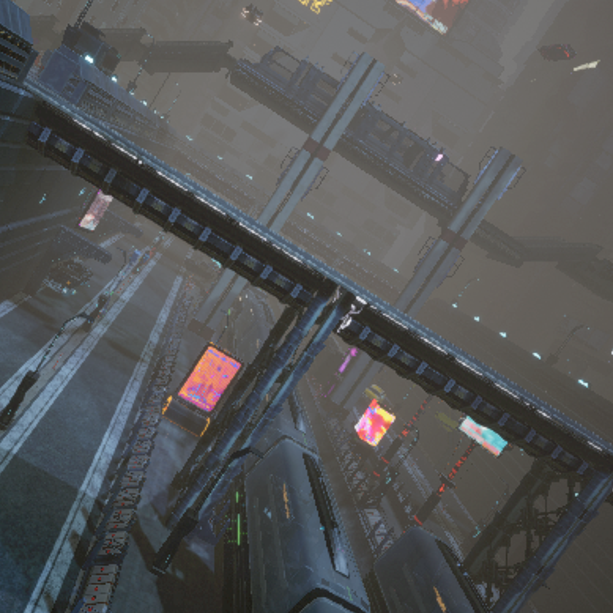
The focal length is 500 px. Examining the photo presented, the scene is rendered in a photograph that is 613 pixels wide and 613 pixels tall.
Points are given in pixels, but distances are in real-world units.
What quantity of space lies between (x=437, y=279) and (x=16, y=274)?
33.0m

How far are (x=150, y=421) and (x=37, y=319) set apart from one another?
9620 mm

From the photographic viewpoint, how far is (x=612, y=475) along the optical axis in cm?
2348

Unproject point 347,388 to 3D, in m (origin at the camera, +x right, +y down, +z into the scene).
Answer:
(3.26, 6.83, 46.58)

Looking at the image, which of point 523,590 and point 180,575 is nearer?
point 180,575

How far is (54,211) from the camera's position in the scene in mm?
27054

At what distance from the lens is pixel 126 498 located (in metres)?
19.4

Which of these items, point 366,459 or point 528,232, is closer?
point 366,459

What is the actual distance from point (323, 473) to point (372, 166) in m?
24.6

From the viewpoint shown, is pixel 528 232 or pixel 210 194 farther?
pixel 528 232

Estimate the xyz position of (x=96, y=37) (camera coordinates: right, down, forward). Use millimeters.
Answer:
(-11536, -14843, 24807)

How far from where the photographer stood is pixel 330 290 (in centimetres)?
1943

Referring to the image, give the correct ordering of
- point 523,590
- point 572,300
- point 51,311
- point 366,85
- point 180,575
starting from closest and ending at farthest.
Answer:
point 180,575 → point 523,590 → point 51,311 → point 366,85 → point 572,300

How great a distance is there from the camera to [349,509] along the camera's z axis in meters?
34.1

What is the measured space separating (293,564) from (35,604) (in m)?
8.26

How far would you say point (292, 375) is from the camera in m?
20.1

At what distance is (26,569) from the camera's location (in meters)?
15.5

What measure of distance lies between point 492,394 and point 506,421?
147 centimetres

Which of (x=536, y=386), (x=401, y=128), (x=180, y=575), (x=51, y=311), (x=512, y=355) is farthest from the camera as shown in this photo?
(x=512, y=355)

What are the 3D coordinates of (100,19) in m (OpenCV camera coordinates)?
(-24.75, -34.44, 53.83)

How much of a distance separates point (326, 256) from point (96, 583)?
189 ft

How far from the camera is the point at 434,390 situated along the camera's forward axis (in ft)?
70.6

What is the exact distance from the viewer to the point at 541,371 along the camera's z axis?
4909 cm
